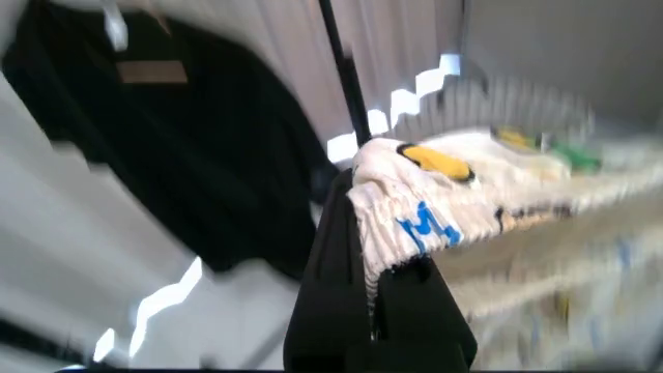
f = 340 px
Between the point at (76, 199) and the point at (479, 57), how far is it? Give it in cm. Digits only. 168.7
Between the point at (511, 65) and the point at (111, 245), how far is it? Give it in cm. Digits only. 172.0
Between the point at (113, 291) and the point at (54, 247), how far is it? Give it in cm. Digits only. 25.7
